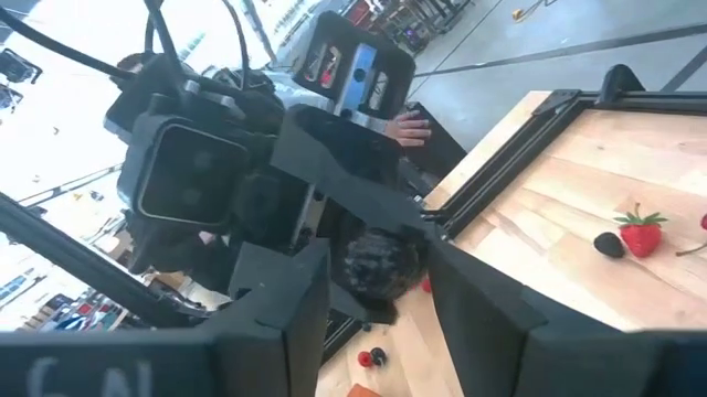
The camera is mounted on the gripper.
From the wrist camera, does the dark berry at column 608, row 243 show up left or right of the gripper? Reply in plain English. I'd say right.
Still short of the dark berry at column 608, row 243 after the jaws advance 3.9 inches straight ahead? yes
How much approach distance remains between the fingertips and the strawberry at column 642, row 233 in inches? Reply in plain English. About 8.5 inches.
How big is the sideways gap from the hand to the strawberry at column 642, row 233, and which way in inches? Reply in plain English. Best guess: 10.6 inches to the right.
